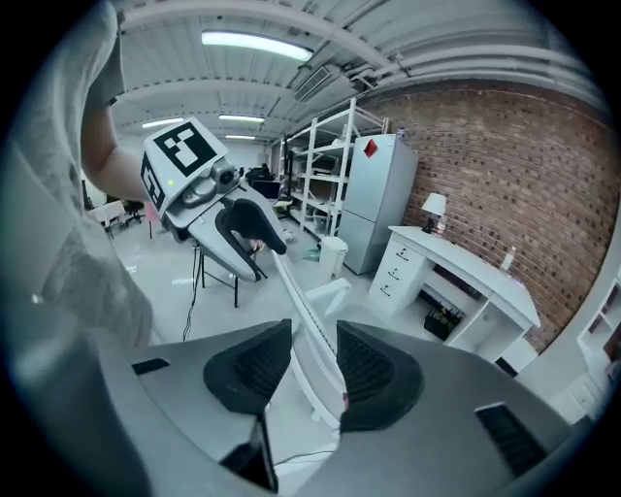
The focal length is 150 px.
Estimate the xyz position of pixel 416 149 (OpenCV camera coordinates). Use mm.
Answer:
(1209, -1185, 1302)

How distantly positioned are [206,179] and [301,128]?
191.40 inches

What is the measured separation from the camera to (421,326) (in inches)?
43.31

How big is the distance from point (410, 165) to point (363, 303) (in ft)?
4.994

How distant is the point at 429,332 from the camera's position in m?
1.035

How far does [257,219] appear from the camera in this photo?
177 millimetres

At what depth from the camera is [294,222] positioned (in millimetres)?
3180

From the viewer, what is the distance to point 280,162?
12.598 ft

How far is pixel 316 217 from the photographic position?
7.215ft

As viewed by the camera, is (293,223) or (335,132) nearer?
(335,132)

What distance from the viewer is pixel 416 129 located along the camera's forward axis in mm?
1222

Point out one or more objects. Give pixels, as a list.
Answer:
- backrest [310, 335]

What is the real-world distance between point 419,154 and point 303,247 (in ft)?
6.457

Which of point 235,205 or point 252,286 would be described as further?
point 252,286

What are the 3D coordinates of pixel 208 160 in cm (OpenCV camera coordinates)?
(-10.5, -8.8, 11.3)

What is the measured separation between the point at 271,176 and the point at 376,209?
7.610 feet

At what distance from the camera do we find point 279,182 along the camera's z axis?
1450mm

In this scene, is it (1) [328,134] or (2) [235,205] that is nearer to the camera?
(2) [235,205]
